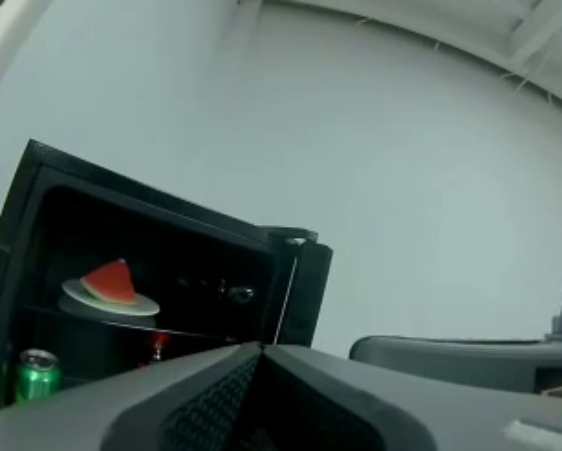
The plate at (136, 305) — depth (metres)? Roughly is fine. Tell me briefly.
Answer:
Maybe 0.4 m.
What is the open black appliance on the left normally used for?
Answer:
It is normally used for keeping food and drinks cold.
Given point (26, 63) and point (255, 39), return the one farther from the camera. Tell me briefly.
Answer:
point (255, 39)
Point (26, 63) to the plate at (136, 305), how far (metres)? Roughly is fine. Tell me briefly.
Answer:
About 0.6 m, straight-line.
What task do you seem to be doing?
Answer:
I seem to be taking something out of an open mini fridge or putting something into it.
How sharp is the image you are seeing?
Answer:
Slightly soft and a bit blurry.
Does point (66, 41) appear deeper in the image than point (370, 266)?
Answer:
nope
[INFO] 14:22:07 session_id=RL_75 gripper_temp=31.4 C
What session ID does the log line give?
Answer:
RL_75
